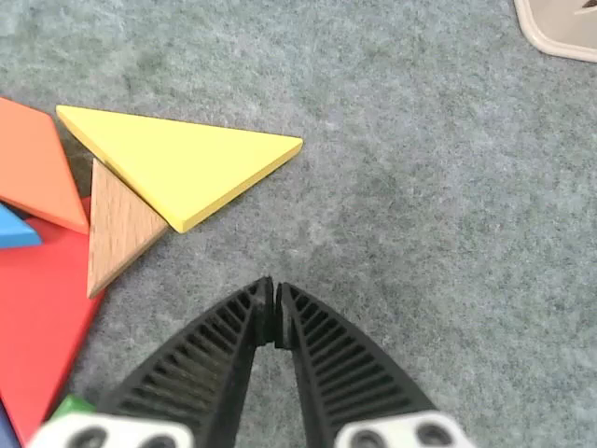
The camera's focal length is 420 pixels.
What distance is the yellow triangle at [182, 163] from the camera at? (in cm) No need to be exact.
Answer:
16 cm
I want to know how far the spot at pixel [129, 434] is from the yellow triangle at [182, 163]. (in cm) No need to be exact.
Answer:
11 cm
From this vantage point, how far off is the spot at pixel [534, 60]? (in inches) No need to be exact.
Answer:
9 in
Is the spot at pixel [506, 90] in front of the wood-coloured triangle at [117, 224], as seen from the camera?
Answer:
No
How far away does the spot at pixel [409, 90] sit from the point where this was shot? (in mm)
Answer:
208 mm
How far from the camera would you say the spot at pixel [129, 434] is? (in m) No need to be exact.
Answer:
0.07 m
